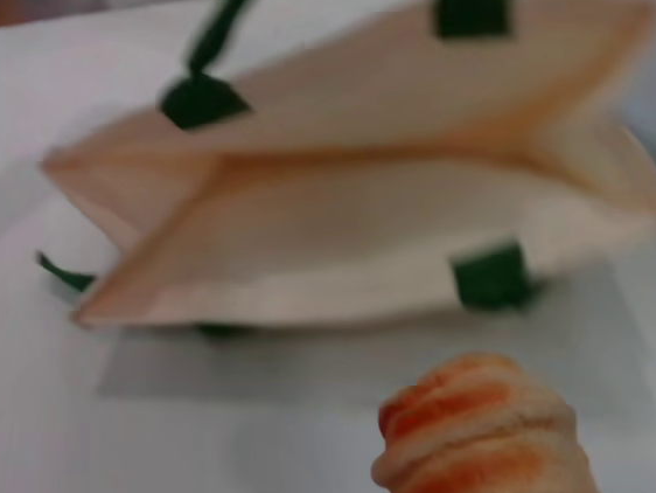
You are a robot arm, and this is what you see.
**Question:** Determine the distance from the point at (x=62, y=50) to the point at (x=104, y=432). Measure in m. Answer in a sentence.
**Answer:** The direct distance between the point at (x=62, y=50) and the point at (x=104, y=432) works out to 0.488 meters.

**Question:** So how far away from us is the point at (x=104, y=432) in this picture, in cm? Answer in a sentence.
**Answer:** The distance between the lens and the point at (x=104, y=432) is 40.5 centimeters.

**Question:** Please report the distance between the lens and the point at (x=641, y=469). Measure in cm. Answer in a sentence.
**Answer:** The range from the camera to the point at (x=641, y=469) is 37.1 centimeters.

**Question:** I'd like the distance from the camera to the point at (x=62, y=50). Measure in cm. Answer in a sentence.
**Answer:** The depth of the point at (x=62, y=50) is 75.2 centimeters.

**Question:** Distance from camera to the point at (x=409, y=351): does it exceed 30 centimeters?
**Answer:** Yes.

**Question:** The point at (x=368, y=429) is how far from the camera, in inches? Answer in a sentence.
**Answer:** The point at (x=368, y=429) is at a depth of 15.6 inches.

